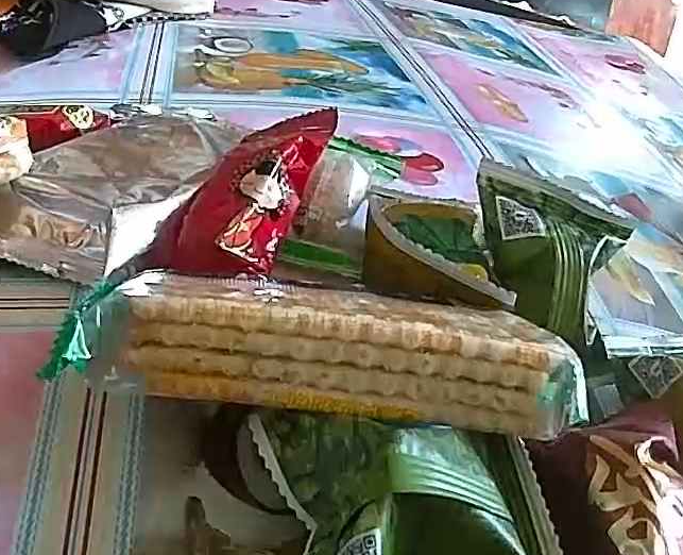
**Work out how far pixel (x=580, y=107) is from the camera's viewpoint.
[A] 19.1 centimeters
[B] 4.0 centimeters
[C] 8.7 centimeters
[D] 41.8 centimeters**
[D] 41.8 centimeters

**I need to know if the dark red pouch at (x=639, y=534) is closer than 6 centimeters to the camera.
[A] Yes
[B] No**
[B] No

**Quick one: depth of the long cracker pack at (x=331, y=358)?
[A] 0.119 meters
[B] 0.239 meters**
[A] 0.119 meters

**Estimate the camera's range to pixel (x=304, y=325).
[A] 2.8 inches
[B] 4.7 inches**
[B] 4.7 inches

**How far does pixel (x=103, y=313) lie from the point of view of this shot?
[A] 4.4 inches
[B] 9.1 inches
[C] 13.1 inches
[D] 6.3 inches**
[A] 4.4 inches

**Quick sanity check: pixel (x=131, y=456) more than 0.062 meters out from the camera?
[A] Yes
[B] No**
[A] Yes

